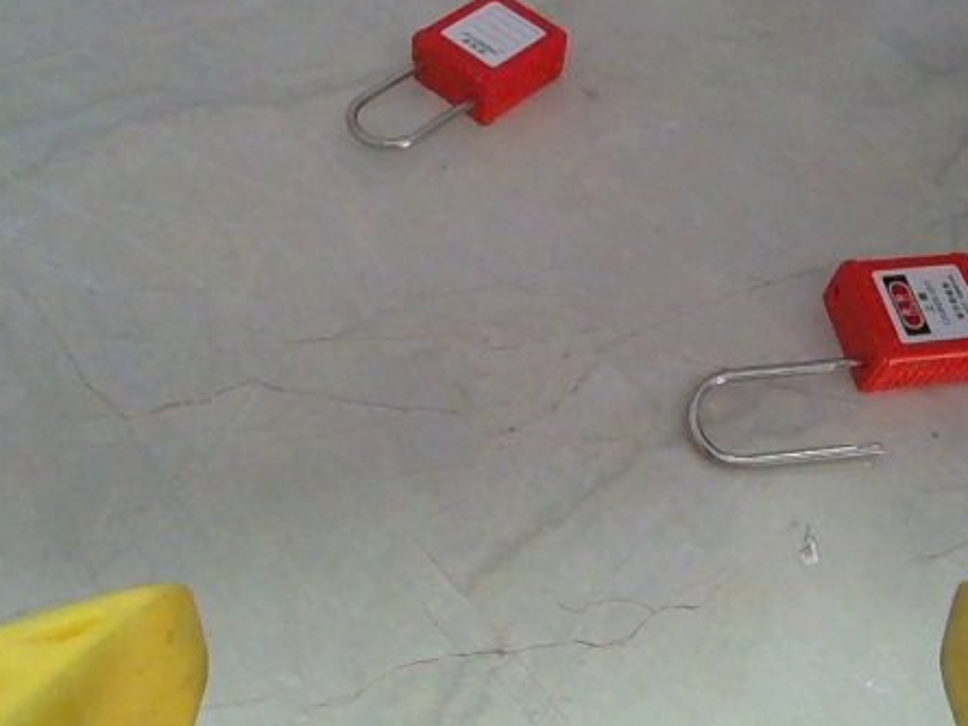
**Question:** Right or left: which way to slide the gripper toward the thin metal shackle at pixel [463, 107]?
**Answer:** left

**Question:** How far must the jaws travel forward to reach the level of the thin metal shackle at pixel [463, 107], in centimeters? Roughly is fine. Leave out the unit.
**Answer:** 25

